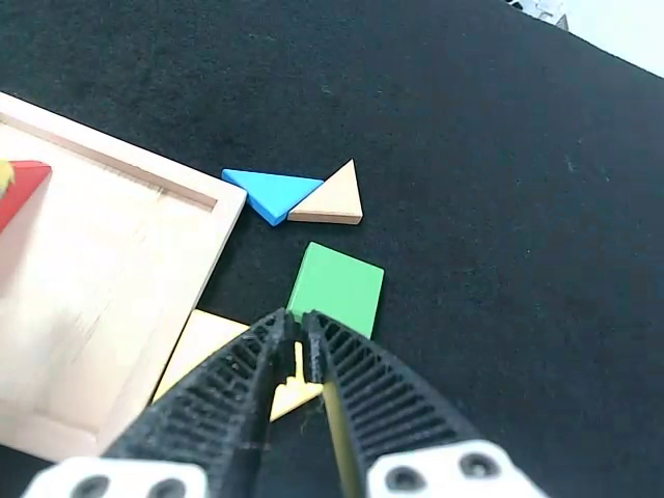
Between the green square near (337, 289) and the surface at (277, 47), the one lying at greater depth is the surface at (277, 47).
